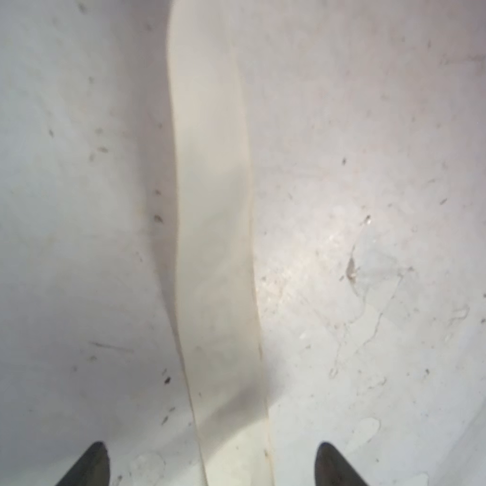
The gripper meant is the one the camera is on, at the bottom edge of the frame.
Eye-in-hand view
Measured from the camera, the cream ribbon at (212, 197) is 8.9 centimetres away.
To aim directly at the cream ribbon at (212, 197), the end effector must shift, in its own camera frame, up.
